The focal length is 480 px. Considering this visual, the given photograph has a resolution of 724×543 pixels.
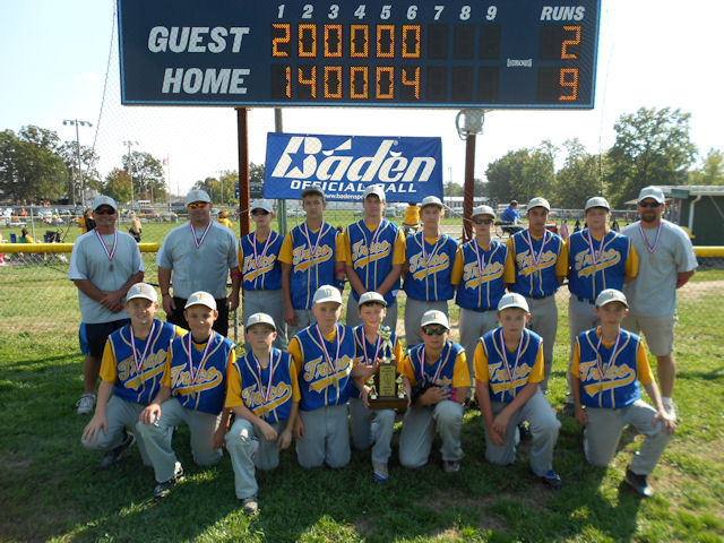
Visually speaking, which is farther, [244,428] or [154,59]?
[154,59]

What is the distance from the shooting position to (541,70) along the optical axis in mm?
6328

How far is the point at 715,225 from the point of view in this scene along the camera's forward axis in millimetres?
19078

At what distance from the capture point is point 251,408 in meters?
3.57

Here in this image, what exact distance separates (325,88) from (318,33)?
69 cm

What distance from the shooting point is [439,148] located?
6.82 meters

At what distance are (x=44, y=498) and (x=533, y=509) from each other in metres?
3.39

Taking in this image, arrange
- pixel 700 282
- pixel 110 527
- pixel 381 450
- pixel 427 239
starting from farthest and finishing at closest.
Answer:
pixel 700 282, pixel 427 239, pixel 381 450, pixel 110 527

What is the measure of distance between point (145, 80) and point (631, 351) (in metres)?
6.38

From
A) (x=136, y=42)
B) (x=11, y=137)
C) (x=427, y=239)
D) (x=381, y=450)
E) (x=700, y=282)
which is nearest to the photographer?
(x=381, y=450)

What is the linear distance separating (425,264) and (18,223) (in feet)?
122

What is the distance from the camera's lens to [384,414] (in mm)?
3705

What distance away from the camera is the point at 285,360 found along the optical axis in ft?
11.9

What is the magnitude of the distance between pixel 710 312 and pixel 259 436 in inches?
370

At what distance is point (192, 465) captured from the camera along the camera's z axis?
3.79 metres

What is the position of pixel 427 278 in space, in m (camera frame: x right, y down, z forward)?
(0.62, 0.07, 4.58)

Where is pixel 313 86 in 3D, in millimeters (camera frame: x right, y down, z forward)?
(-635, -2443, 6305)

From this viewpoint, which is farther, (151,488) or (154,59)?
(154,59)

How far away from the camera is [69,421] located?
14.9 ft

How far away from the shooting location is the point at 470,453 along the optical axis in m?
3.99

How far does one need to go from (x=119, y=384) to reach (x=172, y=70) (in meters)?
4.33

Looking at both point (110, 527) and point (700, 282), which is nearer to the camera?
point (110, 527)

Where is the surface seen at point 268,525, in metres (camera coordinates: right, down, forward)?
(-0.59, 1.62, 3.04)
